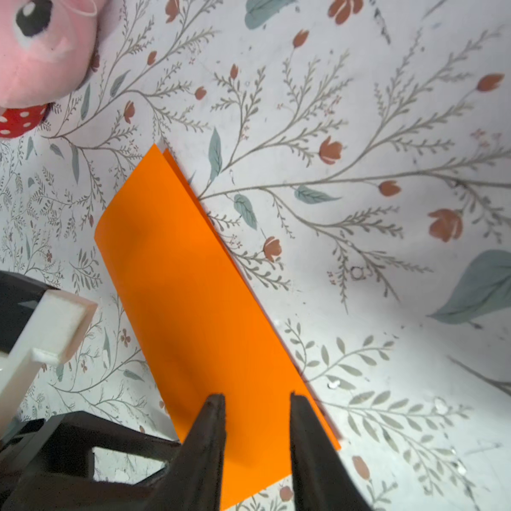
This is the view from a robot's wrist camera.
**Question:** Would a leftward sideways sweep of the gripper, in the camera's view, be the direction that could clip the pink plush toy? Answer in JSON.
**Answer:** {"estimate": "yes"}

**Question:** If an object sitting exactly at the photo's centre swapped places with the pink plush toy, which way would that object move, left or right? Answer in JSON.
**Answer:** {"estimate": "left"}

